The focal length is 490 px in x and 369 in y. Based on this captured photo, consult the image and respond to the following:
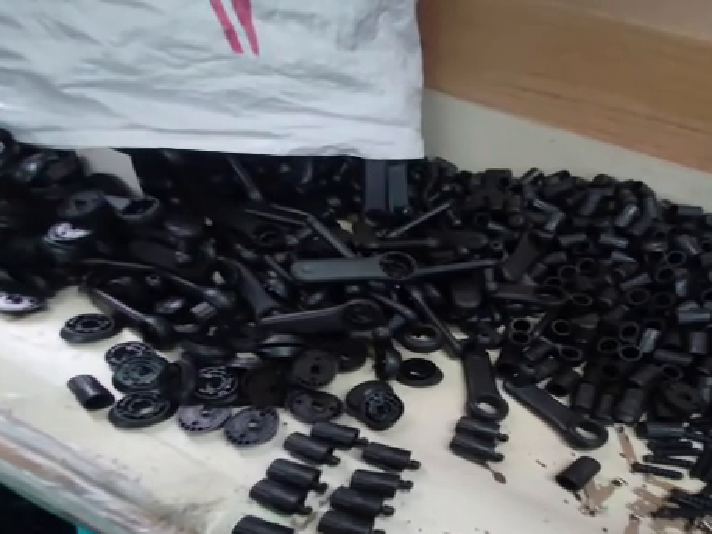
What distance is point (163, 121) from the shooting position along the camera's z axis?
0.44 meters

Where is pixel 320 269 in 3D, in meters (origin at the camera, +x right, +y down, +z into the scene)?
(-0.023, 0.007, 0.376)

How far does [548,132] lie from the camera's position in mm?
579

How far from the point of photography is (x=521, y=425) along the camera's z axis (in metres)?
0.32

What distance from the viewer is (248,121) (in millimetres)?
449

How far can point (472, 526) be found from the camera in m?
0.24

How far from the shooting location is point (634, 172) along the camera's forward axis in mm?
538

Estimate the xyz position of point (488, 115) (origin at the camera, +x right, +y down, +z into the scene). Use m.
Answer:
(0.156, -0.213, 0.617)

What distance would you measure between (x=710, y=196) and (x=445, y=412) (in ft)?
1.38

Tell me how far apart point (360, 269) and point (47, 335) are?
0.24 metres

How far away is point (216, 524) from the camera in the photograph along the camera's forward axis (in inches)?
9.68

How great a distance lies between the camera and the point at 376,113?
0.48 m

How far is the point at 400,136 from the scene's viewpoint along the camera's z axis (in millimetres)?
504

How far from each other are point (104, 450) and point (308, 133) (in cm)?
35.4

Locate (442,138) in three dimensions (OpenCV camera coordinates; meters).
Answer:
(0.112, -0.195, 0.665)
